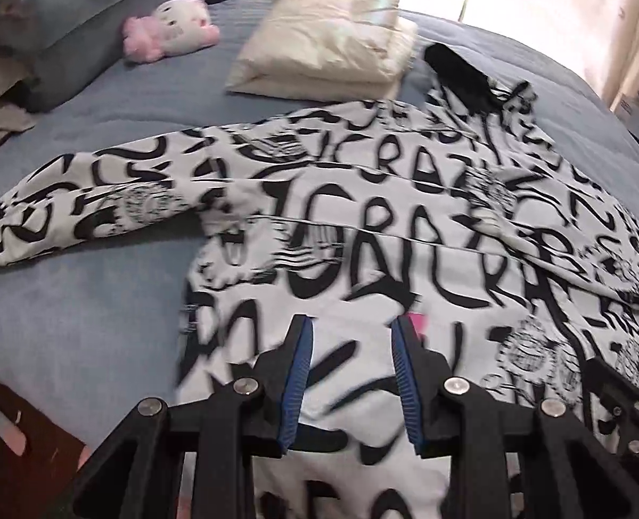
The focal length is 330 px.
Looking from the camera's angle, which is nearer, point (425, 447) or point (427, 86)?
point (425, 447)

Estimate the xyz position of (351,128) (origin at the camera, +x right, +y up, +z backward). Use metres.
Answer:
(0.047, 0.201, -0.476)

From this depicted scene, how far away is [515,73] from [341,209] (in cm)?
79.3

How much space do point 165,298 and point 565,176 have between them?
25.20 inches

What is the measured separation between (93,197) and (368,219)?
303mm

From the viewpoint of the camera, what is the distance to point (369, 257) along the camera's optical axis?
0.329 meters

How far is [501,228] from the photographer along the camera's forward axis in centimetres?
36.1

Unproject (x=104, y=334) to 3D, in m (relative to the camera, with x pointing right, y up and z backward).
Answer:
(-0.202, -0.072, -0.256)

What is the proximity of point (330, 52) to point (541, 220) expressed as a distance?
1.413ft

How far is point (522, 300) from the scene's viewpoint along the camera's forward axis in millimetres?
296

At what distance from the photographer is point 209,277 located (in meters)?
0.294

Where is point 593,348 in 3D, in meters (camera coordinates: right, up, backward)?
(0.275, -0.098, -0.242)

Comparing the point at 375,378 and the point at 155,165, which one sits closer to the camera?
the point at 375,378

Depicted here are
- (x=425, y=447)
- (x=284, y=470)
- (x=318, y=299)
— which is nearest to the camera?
(x=425, y=447)

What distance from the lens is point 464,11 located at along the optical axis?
3.878ft

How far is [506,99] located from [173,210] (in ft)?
2.135

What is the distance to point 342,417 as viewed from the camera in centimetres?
21.3

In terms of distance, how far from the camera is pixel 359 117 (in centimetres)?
48.9

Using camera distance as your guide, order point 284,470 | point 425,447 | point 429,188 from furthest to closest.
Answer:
point 429,188 > point 284,470 > point 425,447

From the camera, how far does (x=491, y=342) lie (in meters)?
0.262

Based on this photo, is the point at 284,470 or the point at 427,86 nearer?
the point at 284,470

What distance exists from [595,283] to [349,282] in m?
0.312

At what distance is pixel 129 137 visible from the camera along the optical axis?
0.447 m
